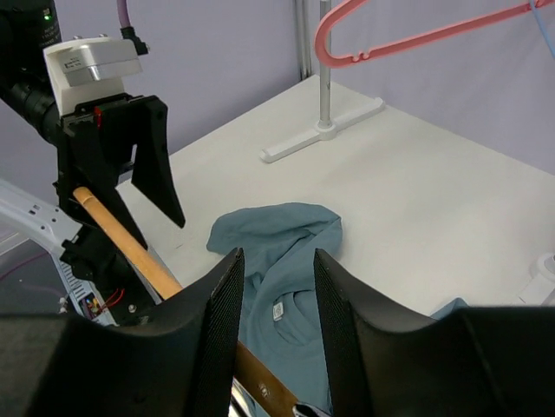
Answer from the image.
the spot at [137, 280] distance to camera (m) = 0.628
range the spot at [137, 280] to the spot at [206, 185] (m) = 0.266
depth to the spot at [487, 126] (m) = 0.737
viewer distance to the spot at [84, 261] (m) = 0.528
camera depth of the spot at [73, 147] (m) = 0.248
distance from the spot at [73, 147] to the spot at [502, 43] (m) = 0.731
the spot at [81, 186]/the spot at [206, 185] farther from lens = spot at [206, 185]
